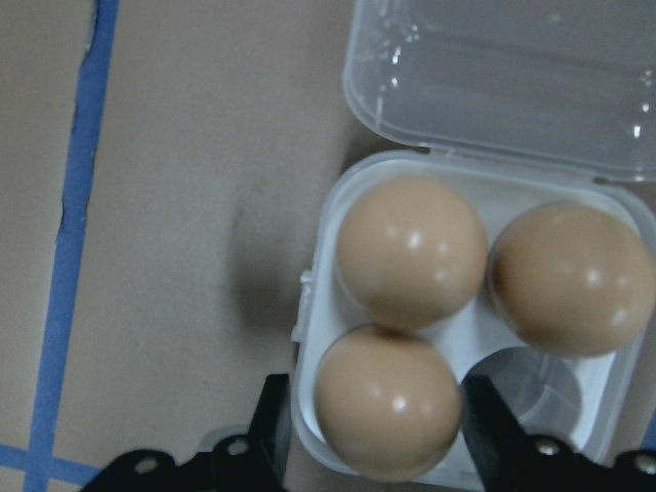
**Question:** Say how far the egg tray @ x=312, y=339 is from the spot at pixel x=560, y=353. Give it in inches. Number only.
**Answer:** 3.0

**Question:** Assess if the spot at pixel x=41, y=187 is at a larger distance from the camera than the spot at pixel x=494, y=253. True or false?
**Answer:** True

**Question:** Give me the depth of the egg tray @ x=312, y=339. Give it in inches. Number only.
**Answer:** 6.3

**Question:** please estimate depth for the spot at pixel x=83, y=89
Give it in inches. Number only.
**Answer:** 6.8

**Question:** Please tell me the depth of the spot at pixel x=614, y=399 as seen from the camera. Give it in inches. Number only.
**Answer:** 7.1

